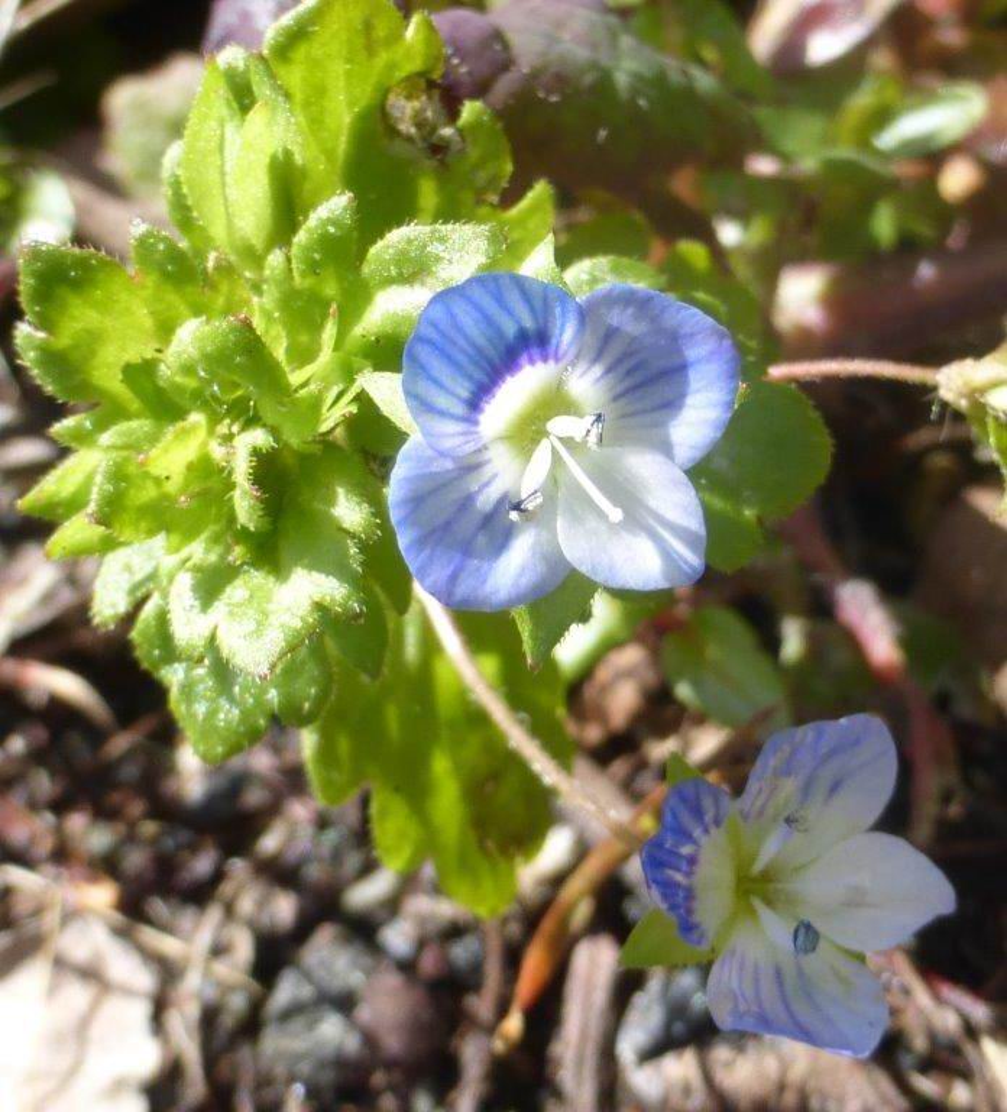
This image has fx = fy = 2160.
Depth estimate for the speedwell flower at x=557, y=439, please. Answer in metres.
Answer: 0.060 metres.
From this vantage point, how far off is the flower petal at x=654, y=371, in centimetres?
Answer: 5.9 centimetres.
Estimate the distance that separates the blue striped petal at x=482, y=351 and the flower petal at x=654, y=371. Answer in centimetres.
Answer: 0.5 centimetres.
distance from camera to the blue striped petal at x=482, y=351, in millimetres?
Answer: 58 millimetres.
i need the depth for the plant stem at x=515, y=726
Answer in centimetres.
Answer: 6.9 centimetres.
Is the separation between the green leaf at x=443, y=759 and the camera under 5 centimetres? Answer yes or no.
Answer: No.
